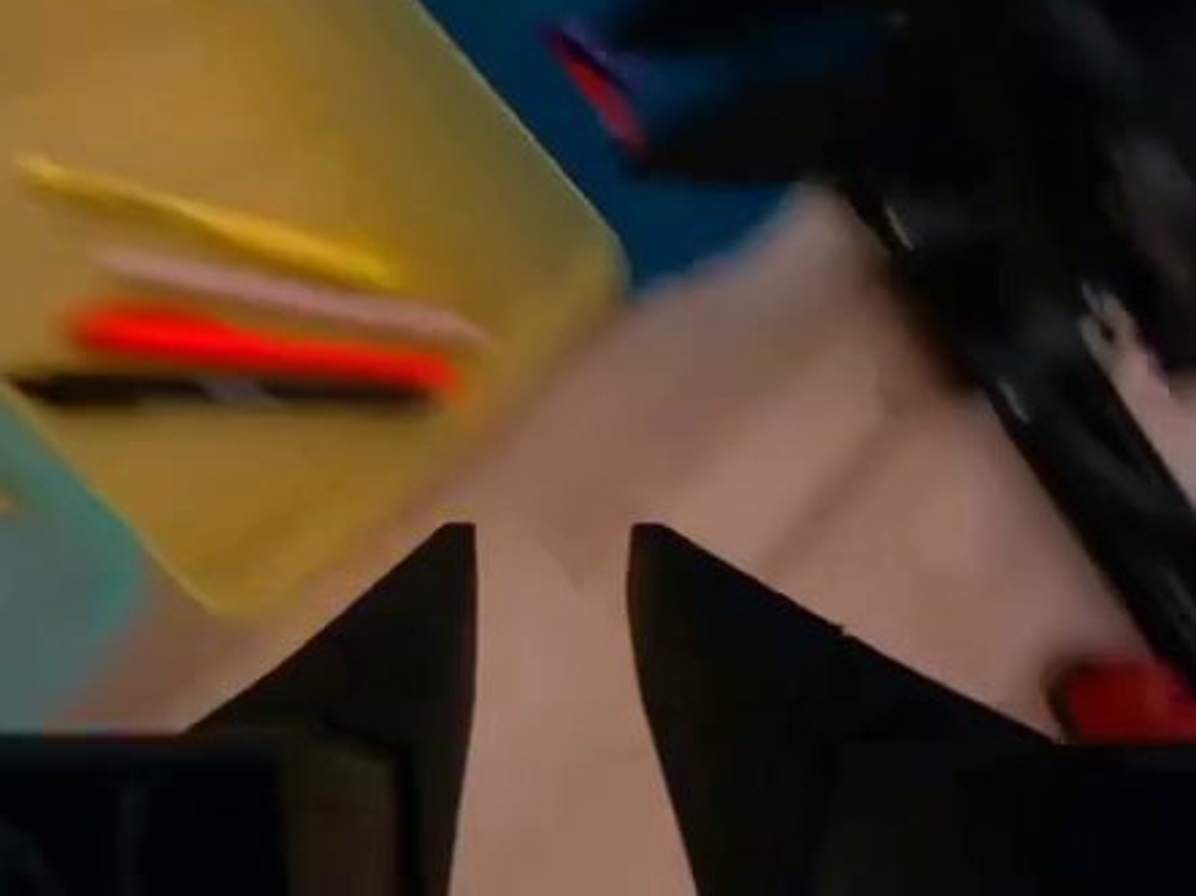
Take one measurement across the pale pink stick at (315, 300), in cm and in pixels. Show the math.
Real span ≈ 14.1 cm
Opposite edges: (99, 261), (483, 331)
Span in pixels = √((483 - 99)² + (331 - 261)²) = 390 px
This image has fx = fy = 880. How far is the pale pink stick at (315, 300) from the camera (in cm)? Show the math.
Distance from the camera = focal length × real span / span in pixels = 880 × 14.1 / 390 = 31.8 cm
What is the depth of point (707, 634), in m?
0.08
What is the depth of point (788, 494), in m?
0.40
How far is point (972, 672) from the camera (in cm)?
42.2
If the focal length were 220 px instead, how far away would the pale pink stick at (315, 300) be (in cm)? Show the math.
Distance from the camera = focal length × real span / span in pixels = 220 × 14.1 / 390 = 8.0 cm
